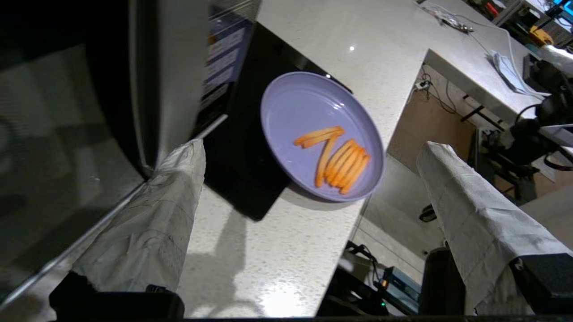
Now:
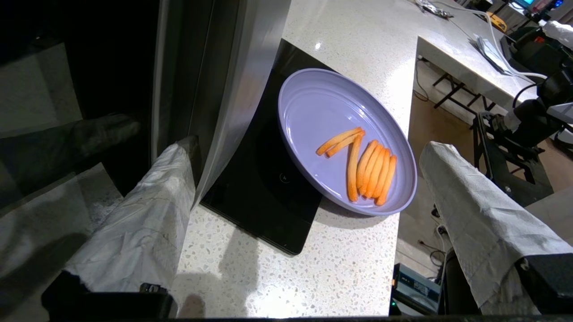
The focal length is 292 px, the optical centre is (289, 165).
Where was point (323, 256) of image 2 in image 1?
[282, 226]
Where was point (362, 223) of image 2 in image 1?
[324, 206]
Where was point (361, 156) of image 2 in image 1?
[335, 151]
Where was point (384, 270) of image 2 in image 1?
[335, 247]
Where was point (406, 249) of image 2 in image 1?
[409, 257]
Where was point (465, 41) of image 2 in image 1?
[481, 57]
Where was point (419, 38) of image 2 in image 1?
[429, 50]
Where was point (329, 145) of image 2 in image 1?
[306, 138]
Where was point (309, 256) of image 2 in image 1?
[269, 224]
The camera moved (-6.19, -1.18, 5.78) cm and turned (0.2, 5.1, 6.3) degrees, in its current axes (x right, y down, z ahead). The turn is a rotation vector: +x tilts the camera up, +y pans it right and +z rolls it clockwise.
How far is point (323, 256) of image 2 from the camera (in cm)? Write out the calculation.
Same point in image 1: (282, 226)
Lens distortion: small
Corrected for the turn = (282, 226) rotated by (-0.2, -5.1, -6.3) degrees = (263, 229)
Shift in x = 263 − 323 = -60 px
Pixels from centre = 263 − 289 = -26 px
Depth = (focal length × move right − pixels from centre × move ahead) ÷ shift = (292 × (-6.19) − (-26) × 5.78) ÷ (-60) = (-1807.48 − (-150.28)) ÷ (-60) = -1657.2 ÷ (-60) = 27.6 cm
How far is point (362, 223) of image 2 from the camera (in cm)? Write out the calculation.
Same point in image 1: (324, 206)
Lens distortion: small
Corrected for the turn = (324, 206) rotated by (-0.2, -5.1, -6.3) degrees = (302, 204)
Shift in x = 302 − 362 = -60 px
Pixels from centre = 302 − 289 = 13 px
Depth = (focal length × move right − pixels from centre × move ahead) ÷ shift = (292 × (-6.19) − 13 × 5.78) ÷ (-60) = (-1807.48 − 75.14) ÷ (-60) = -1882.62 ÷ (-60) = 31.4 cm
